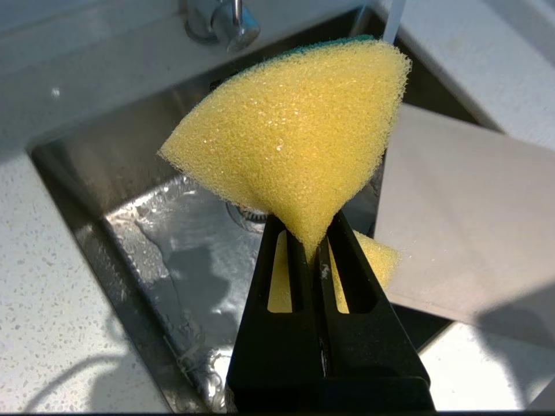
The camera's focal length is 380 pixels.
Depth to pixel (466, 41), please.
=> Roughly 48.3 centimetres from the viewpoint.
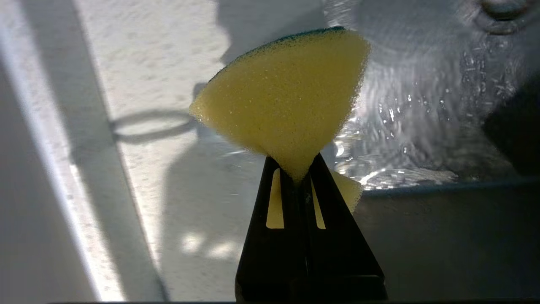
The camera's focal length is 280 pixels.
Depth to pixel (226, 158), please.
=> Roughly 19.1 centimetres from the viewpoint.
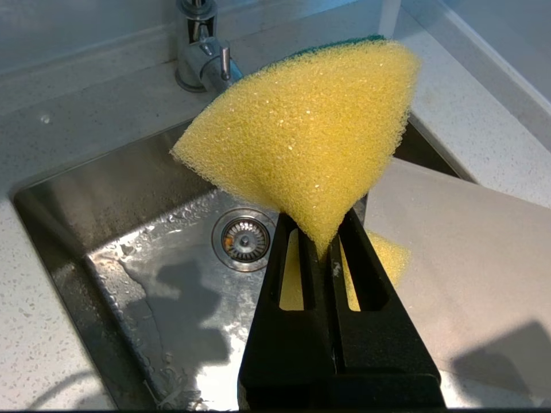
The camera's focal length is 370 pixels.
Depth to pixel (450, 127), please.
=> Roughly 48.4 centimetres from the viewpoint.
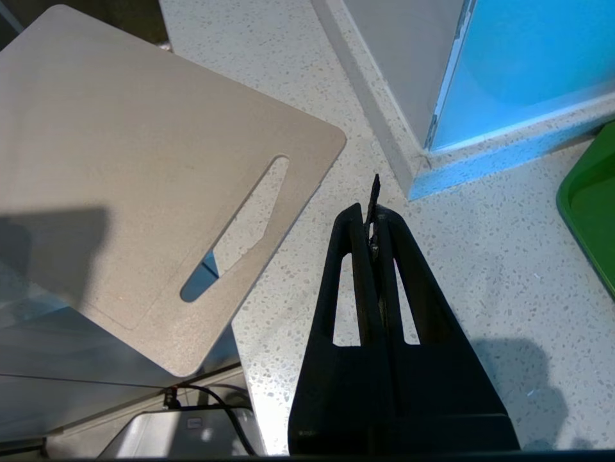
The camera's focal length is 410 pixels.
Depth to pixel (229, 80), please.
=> Roughly 43.7 centimetres from the viewpoint.
